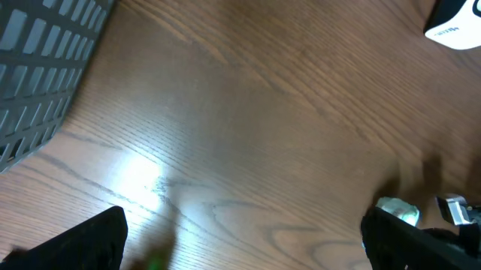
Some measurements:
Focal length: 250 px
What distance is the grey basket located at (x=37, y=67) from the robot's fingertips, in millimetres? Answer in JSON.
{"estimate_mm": 218}
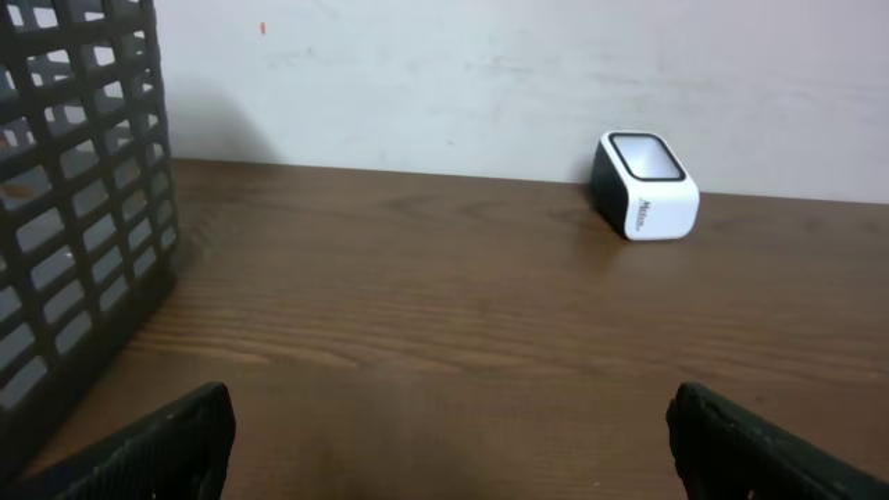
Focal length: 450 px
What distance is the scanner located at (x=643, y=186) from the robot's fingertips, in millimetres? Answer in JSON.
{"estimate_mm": 444}
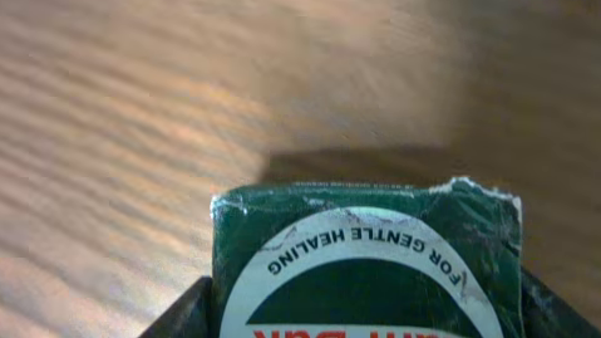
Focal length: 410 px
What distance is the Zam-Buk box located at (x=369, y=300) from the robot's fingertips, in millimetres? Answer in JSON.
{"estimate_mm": 32}
